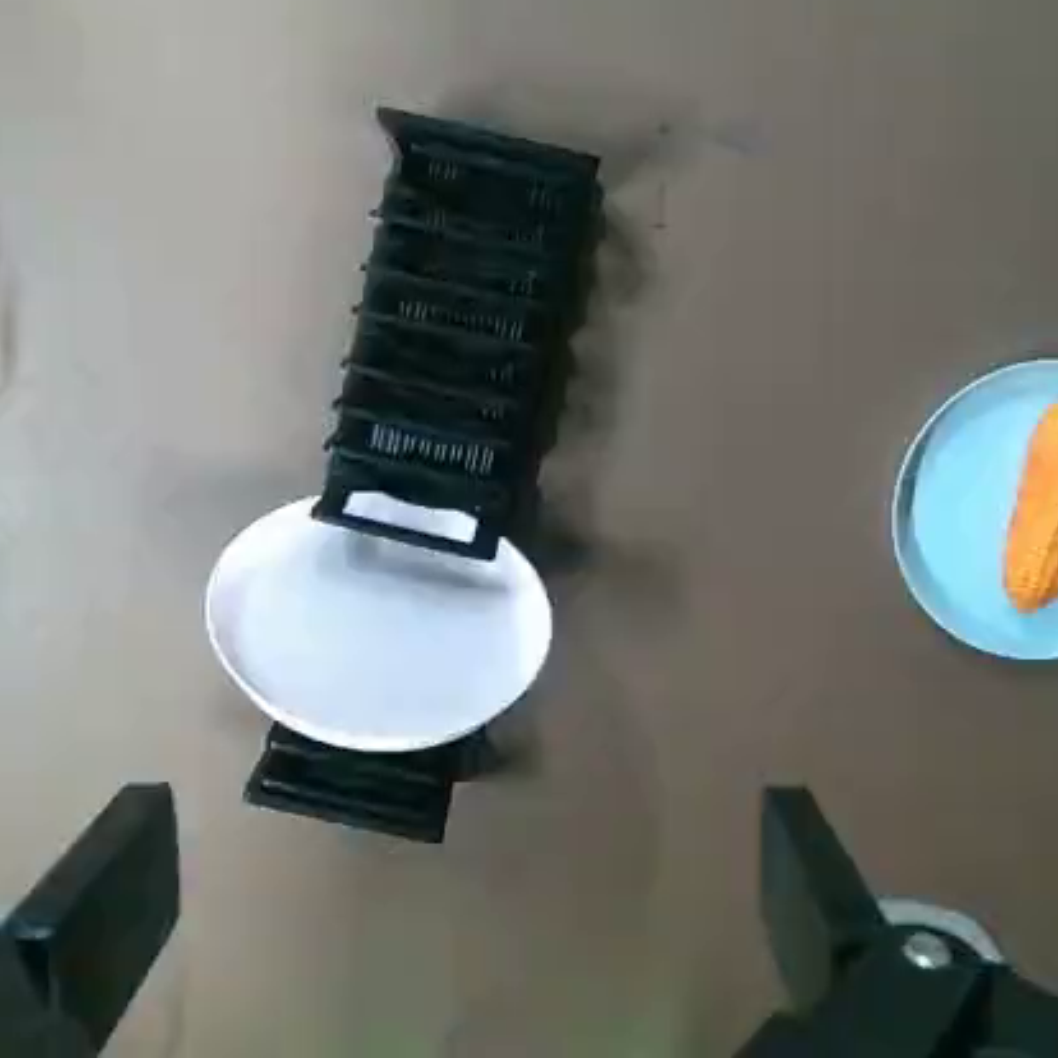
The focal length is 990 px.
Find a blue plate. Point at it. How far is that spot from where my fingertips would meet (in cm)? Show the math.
Where the fingertips would meet: pixel (475, 795), depth: about 15.6 cm
Blue plate: pixel (962, 471), depth: about 60.6 cm
Ahead = object depth - fingertip depth = 60.6 - 15.6 = 45.0 cm
Right of the fingertips: about 27.4 cm
Down from the fingertips: about -4.1 cm
Distance = sqrt(ahead^2 + right^2 + down^2) = sqrt(45.0^2 + 27.4^2 + (-4.1)^2) = 52.8 cm
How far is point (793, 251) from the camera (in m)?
0.593
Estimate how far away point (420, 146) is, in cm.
54.9
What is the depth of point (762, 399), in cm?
60.6
